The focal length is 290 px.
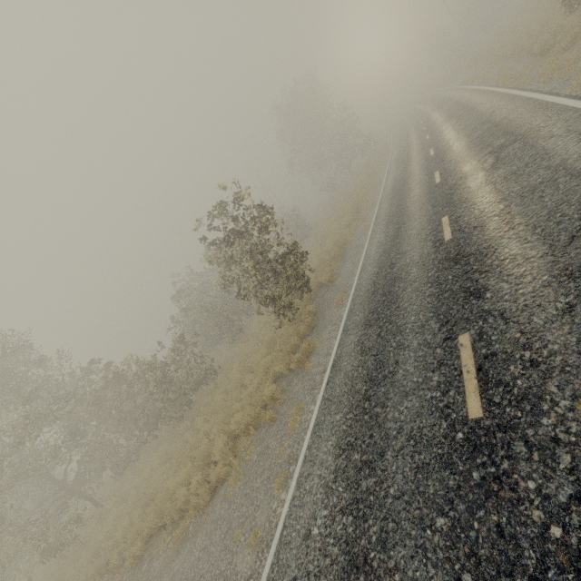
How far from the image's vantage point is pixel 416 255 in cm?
812

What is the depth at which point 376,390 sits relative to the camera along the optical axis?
545 cm

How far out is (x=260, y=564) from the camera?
499 cm

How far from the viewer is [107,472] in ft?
77.4

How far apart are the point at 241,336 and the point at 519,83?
19435mm

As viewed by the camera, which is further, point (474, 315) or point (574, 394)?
point (474, 315)

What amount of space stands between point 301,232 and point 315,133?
1355 cm

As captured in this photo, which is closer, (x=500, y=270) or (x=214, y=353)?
(x=500, y=270)

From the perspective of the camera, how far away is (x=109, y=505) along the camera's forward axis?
49.2 ft

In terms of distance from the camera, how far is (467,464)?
3.31 meters

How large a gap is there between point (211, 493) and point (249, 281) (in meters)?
7.44

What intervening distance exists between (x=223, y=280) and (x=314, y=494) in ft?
26.2

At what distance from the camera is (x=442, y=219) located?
844 centimetres

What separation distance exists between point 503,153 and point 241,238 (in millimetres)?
8513

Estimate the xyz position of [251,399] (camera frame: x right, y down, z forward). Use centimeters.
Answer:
(-140, 387, 1027)

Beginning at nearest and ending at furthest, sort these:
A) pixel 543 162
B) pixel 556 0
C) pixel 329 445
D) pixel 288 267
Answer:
pixel 329 445
pixel 543 162
pixel 288 267
pixel 556 0

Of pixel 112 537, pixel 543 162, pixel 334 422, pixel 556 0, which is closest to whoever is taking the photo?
pixel 334 422

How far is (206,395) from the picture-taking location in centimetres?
1655

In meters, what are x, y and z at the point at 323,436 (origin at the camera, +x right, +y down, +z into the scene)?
(0.66, 2.91, 5.81)

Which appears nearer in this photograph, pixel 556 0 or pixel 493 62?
pixel 556 0

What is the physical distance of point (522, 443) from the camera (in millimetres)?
3043

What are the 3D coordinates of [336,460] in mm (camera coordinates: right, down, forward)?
(793, 2943, 5023)

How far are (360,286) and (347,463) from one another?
618 centimetres
